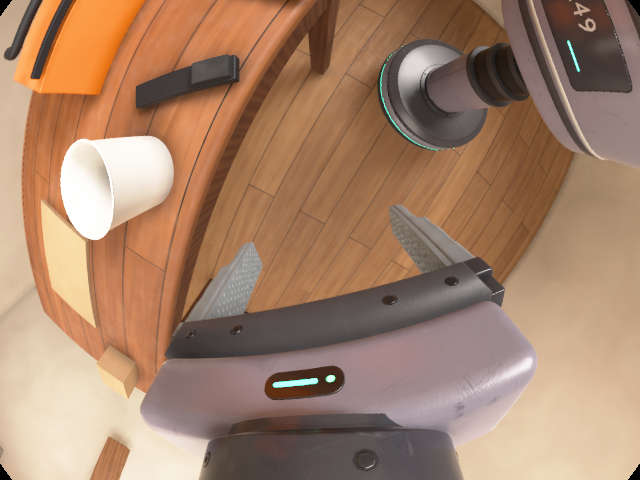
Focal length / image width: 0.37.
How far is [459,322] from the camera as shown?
4.9 cm

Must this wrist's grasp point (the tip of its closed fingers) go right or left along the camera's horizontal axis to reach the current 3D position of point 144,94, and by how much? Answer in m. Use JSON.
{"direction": "left", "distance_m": 0.243}

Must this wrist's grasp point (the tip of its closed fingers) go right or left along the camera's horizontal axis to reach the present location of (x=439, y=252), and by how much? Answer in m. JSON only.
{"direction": "right", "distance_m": 0.053}

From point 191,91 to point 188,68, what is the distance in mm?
33

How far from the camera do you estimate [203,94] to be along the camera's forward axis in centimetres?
24.0

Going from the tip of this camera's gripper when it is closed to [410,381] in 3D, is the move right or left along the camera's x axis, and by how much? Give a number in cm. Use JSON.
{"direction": "right", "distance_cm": 1.6}

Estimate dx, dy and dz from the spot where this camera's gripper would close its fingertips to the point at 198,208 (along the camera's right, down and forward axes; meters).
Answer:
(-0.181, -0.044, 0.127)

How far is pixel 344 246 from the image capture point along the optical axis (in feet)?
3.67

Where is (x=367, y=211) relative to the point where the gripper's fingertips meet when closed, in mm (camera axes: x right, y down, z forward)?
(214, -128, 866)

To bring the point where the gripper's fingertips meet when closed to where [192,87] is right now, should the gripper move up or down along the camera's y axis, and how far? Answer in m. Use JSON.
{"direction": "up", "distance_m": 0.189}

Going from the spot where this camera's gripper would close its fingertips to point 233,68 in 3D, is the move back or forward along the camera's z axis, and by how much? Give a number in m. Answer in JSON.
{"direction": "forward", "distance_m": 0.029}

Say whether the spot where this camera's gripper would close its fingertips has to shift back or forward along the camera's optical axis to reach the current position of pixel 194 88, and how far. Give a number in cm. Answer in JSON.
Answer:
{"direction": "forward", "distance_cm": 3.7}

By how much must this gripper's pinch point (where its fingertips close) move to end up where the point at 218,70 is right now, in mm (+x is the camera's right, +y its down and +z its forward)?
(-120, -194, 20)

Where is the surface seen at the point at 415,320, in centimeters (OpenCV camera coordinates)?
(2.5, 2.1, 5.6)

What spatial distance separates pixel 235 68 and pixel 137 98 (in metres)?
0.15

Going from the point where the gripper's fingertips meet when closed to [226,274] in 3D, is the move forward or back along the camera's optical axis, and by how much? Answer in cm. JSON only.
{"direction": "back", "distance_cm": 4.6}

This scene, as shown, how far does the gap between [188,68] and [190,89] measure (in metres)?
0.03

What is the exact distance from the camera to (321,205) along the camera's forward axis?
104.0cm

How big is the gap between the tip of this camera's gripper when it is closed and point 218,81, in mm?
229

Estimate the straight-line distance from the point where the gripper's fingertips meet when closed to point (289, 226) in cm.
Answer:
90.4
